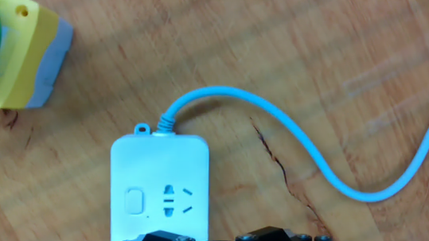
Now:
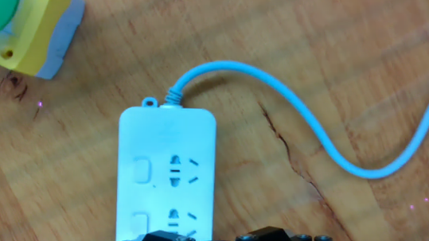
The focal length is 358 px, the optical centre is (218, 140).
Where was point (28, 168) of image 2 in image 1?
[21, 196]
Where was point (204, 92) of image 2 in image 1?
[197, 116]
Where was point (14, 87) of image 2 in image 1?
[5, 114]
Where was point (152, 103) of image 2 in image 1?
[144, 130]
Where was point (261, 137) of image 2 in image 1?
[256, 160]
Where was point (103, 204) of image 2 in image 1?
[98, 231]
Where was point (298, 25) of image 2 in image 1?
[294, 45]
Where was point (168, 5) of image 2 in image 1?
[159, 29]
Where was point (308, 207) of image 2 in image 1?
[305, 230]
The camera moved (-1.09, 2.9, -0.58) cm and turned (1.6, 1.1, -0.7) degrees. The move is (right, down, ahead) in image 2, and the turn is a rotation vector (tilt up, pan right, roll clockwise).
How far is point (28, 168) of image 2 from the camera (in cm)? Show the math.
In image 1: (21, 196)
Lens distortion: small
Without the rotation = (21, 196) rotated by (-1.6, -1.1, 0.7) degrees = (10, 204)
Disparity in y = 204 - 168 = 36 px
Pixels from centre = 204 - 140 = 64 px
Depth = (focal length × move down - pixels from centre × move ahead) / disparity = (358 × 2.9 - 64 × (-0.58)) / 36 = (1038.2 - (-37.12)) / 36 = 1075.32 / 36 = 29.9 cm
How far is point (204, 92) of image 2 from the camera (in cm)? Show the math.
In image 1: (197, 116)
Lens distortion: small
Without the rotation = (197, 116) rotated by (-1.6, -1.1, 0.7) degrees = (190, 126)
Disparity in y = 126 - 92 = 34 px
Pixels from centre = 126 - 140 = -14 px
Depth = (focal length × move down - pixels from centre × move ahead) / disparity = (358 × 2.9 - (-14) × (-0.58)) / 34 = (1038.2 - 8.12) / 34 = 1030.08 / 34 = 30.3 cm
